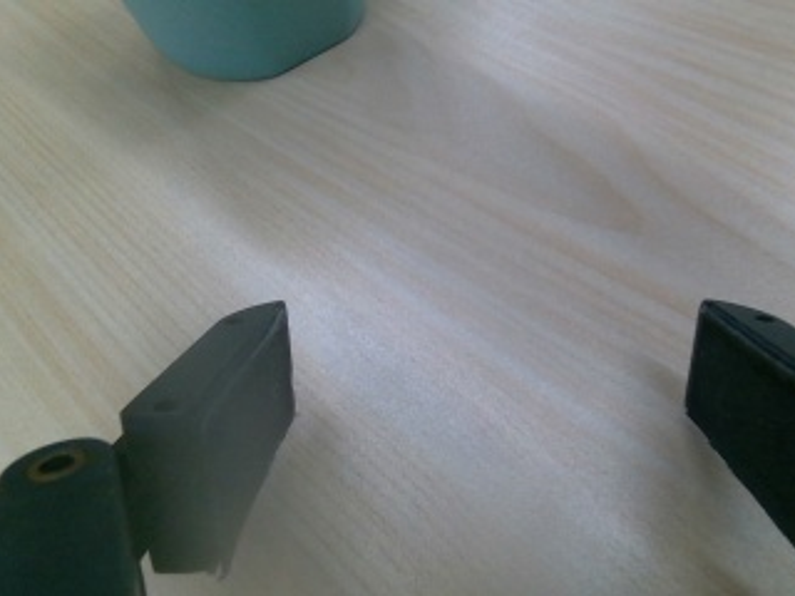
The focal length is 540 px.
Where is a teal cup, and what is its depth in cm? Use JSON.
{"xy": [234, 40], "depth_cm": 15.0}
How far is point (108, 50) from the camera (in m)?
0.18
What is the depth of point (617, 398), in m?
0.11
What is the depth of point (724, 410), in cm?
8.3
